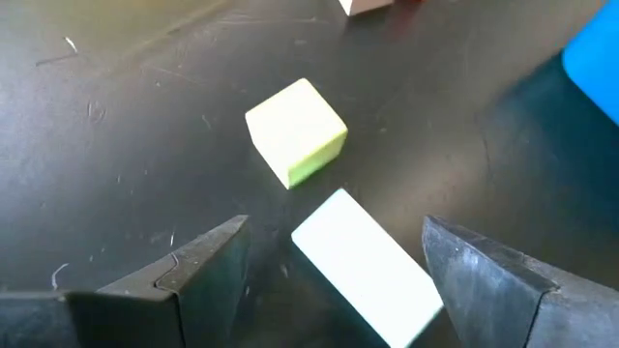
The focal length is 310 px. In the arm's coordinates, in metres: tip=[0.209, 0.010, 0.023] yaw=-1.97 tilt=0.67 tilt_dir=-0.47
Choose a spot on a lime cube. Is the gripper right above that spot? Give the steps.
Lime cube: pixel (296, 130)
Where the gripper would land: (334, 237)
Offset right in the image ≈ -0.016 m
Offset up in the image ≈ 0.039 m
Image right, in the arm's axes = (cos(yaw), sin(yaw)) = (cos(-1.97), sin(-1.97)) = (-0.389, -0.921)
Image up, in the arm's axes = (-sin(yaw), cos(yaw)) = (0.921, -0.389)
Move = offset right · image right + offset up · image up = -0.016 · (-0.389, -0.921) + 0.039 · (0.921, -0.389) = (0.042, 0.000) m
Goal = tip + move = (0.209, 0.010) + (0.042, 0.000) = (0.251, 0.010) m
Distance to move = √(0.042² + 0.000²) = 0.042 m
Lined up (within 0.02 m)? 0.042 ≥ 0.02, so no
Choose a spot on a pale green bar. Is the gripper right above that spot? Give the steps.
Pale green bar: pixel (366, 266)
Where the gripper would land: (334, 237)
Offset right in the image ≈ 0.012 m
Offset up in the image ≈ -0.011 m
Image right, in the arm's axes = (cos(yaw), sin(yaw)) = (cos(-1.97), sin(-1.97)) = (-0.389, -0.921)
Image up, in the arm's axes = (-sin(yaw), cos(yaw)) = (0.921, -0.389)
Move = offset right · image right + offset up · image up = 0.012 · (-0.389, -0.921) + (-0.011) · (0.921, -0.389) = (-0.015, -0.007) m
Goal = tip + move = (0.209, 0.010) + (-0.015, -0.007) = (0.194, 0.003) m
Distance to move = √((-0.015)² + (-0.007)²) = 0.017 m
Lined up (within 0.02 m)? 0.017 < 0.02, so yes
